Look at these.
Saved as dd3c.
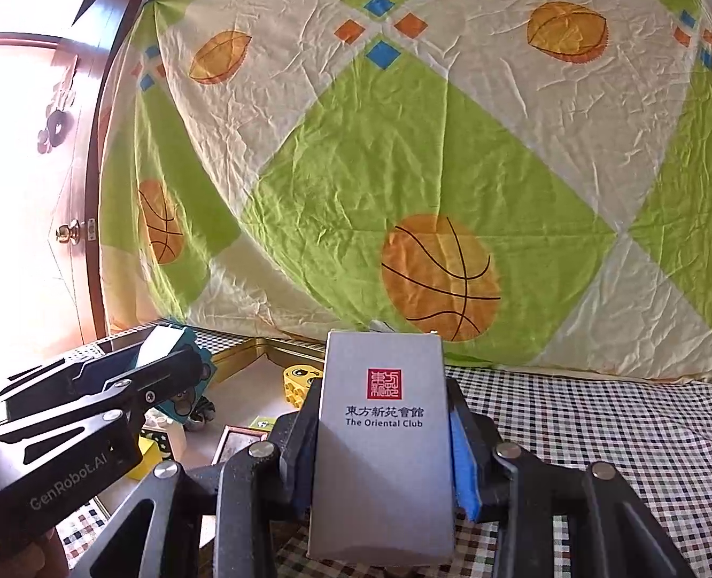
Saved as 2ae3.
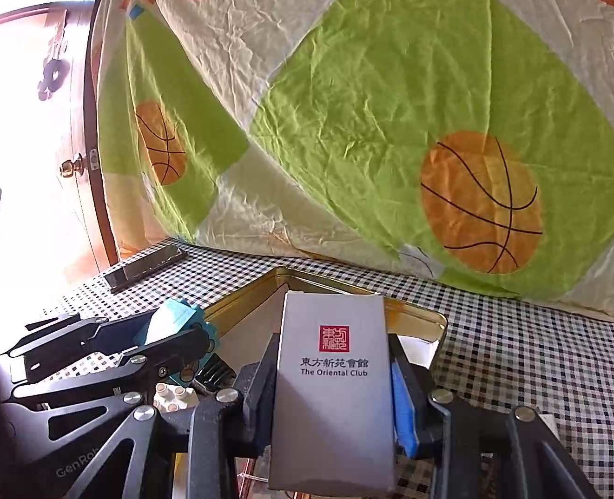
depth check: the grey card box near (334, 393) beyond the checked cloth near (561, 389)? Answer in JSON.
{"value": false}
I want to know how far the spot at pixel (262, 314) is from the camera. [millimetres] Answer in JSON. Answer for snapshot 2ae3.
{"value_mm": 301}
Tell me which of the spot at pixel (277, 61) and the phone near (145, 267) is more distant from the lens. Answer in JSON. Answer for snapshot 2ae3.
{"value": "phone near (145, 267)"}
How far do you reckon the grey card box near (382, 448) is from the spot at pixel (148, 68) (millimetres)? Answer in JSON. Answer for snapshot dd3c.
{"value_mm": 824}
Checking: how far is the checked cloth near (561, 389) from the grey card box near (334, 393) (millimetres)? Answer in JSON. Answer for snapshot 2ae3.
{"value_mm": 263}
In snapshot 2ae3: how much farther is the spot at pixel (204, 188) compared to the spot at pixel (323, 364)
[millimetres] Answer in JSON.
{"value_mm": 355}
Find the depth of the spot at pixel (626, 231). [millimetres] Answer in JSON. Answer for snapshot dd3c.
{"value_mm": 305}
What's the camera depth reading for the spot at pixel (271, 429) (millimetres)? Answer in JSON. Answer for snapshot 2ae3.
{"value_mm": 78}
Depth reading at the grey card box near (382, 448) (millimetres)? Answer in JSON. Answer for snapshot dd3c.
{"value_mm": 87}
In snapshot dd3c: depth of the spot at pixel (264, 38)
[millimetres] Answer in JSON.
{"value_mm": 409}
